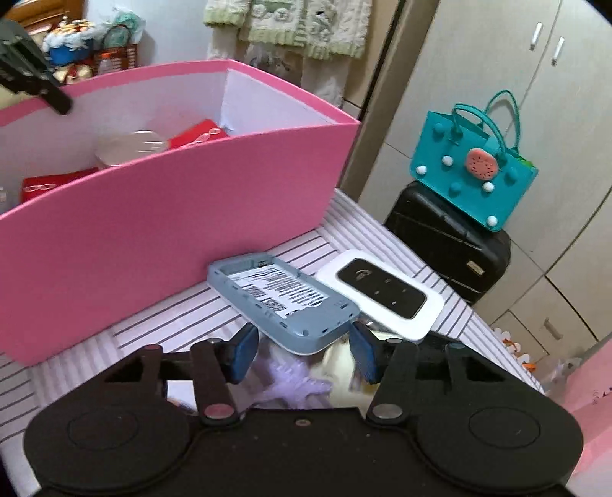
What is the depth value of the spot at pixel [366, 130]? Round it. The picture puts the spot at pixel [366, 130] at a depth of 109 cm.
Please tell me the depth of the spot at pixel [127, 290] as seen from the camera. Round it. The camera sees the spot at pixel [127, 290] at a depth of 15 cm.
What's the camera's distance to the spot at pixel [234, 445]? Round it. The distance between the lens and the spot at pixel [234, 445] is 5 cm.
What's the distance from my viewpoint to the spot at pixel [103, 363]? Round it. The camera is separated from the spot at pixel [103, 363] by 15 cm.
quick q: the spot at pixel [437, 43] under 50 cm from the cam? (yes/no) no
